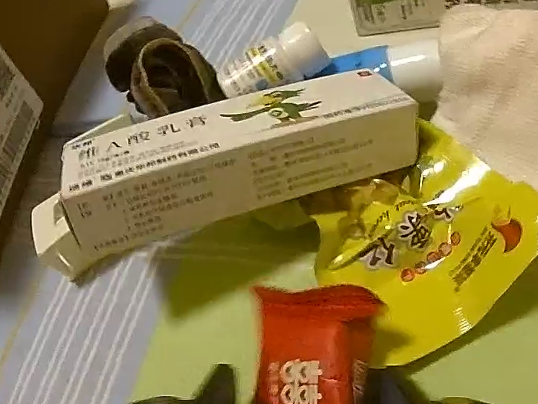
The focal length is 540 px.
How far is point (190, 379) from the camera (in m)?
0.189
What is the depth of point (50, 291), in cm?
22.9
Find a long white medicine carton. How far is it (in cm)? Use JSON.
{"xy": [249, 154], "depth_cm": 17.3}
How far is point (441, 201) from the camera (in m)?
0.187
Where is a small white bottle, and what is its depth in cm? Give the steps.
Location: (271, 60)
Edges: (224, 90), (319, 42)
Size in the image = sqrt((319 - 224)^2 + (90 - 42)^2) = 106 px
Actual size: about 4.6 cm
Distance = focal length * actual size / size in the image = 540 * 4.6 / 106 = 23.4 cm
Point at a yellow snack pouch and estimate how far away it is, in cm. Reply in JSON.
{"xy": [444, 262], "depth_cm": 17.6}
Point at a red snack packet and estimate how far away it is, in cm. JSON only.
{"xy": [311, 400], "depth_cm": 14.7}
